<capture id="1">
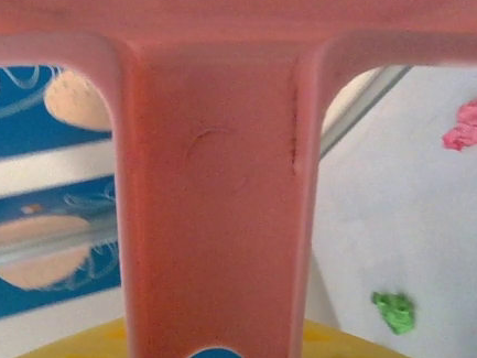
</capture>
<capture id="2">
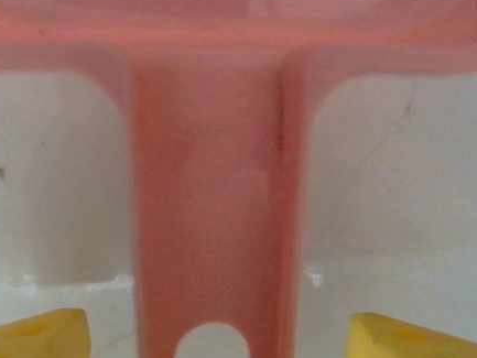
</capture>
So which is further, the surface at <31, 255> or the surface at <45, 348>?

The surface at <31, 255>.

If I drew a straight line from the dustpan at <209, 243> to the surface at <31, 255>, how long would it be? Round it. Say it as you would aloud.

Four centimetres.

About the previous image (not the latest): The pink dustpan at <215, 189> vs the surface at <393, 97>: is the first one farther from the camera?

No.

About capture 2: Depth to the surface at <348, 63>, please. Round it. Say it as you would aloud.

Nine centimetres.

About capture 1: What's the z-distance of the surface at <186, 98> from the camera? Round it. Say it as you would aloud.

Six centimetres.

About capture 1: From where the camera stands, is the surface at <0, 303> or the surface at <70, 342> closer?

The surface at <70, 342>.

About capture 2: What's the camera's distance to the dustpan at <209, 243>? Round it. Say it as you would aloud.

Nine centimetres.

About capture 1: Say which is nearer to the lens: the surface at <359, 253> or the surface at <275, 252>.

The surface at <275, 252>.

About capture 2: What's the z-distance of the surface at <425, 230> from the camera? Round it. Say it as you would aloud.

Eleven centimetres.

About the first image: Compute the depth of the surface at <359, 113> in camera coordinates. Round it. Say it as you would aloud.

Sixty-eight centimetres.

